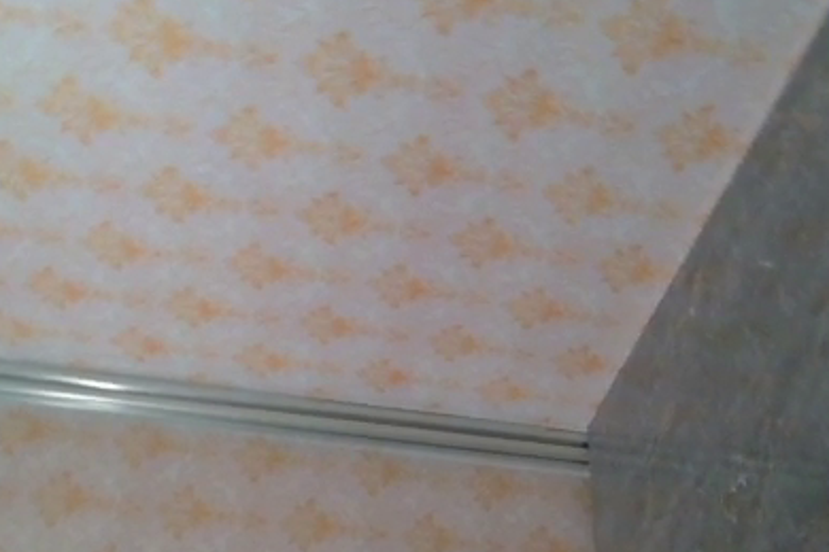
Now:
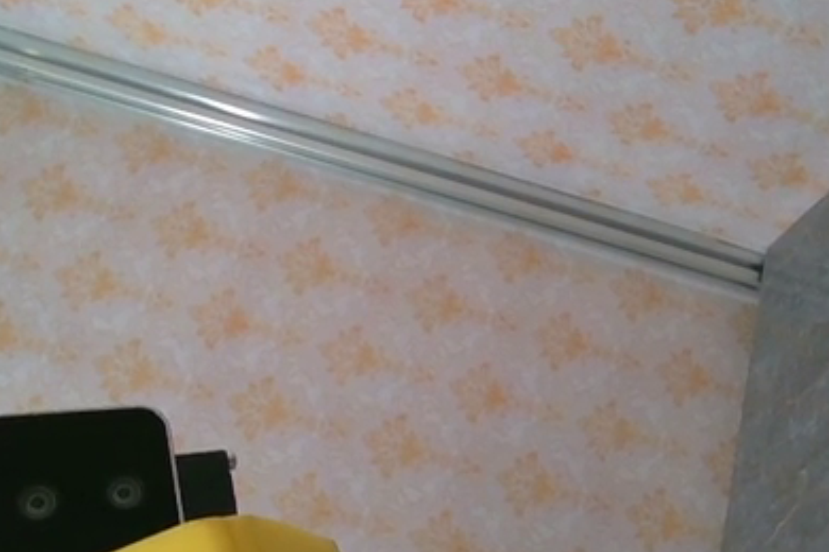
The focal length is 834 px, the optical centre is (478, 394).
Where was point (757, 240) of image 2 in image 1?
[579, 422]
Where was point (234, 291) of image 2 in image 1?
[116, 547]
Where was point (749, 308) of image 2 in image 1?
[587, 481]
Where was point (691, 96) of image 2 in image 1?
[491, 314]
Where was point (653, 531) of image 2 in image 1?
out of view
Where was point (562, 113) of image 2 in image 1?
[391, 344]
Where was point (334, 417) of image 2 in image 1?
out of view
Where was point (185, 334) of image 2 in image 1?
out of view
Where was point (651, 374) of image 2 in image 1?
out of view
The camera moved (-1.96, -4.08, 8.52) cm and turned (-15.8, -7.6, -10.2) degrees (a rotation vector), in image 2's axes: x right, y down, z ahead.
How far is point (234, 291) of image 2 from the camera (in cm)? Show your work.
Match in image 1: (116, 547)
Lens distortion: small
Without the rotation = (116, 547) rotated by (15.8, 7.6, 10.2) degrees = (242, 261)
Parallax in y = 261 - 291 = -30 px
Pixels from centre = 261 - 394 = -133 px
Depth = (focal length * move down - pixels from centre * move ahead) / parallax = (834 * (-4.08) - (-133) * 8.52) / (-30) = (-3402.72 - (-1133.16)) / (-30) = -2269.56 / (-30) = 75.7 cm
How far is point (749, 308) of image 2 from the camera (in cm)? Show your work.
Match in image 1: (587, 481)
Lens distortion: small
Without the rotation = (587, 481) rotated by (15.8, 7.6, 10.2) degrees = (706, 278)
Parallax in x = 706 - 749 = -43 px
Pixels from centre = 706 - 478 = 228 px
Depth = (focal length * move right - pixels from centre * move ahead) / parallax = (834 * (-1.96) - 228 * 8.52) / (-43) = (-1634.64 - 1942.56) / (-43) = -3577.2 / (-43) = 83.2 cm
